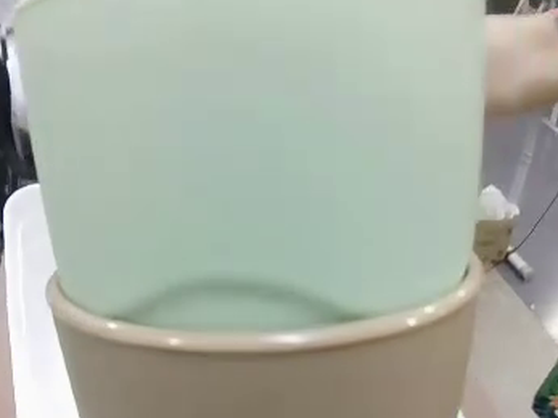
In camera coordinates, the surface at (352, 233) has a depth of 69 mm.
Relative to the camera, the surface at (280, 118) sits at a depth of 64 mm.
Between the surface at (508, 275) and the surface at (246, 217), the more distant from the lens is the surface at (508, 275).
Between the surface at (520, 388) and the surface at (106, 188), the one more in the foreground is the surface at (106, 188).
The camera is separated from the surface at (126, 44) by 63 mm.
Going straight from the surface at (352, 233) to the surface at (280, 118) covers 17 mm.
